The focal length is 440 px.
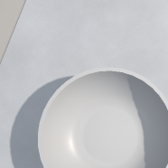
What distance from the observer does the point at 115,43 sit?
379 millimetres

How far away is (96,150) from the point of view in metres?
0.370

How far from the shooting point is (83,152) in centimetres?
37.2

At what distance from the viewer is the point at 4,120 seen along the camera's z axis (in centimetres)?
38.8

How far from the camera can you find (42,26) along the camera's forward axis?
1.278 feet
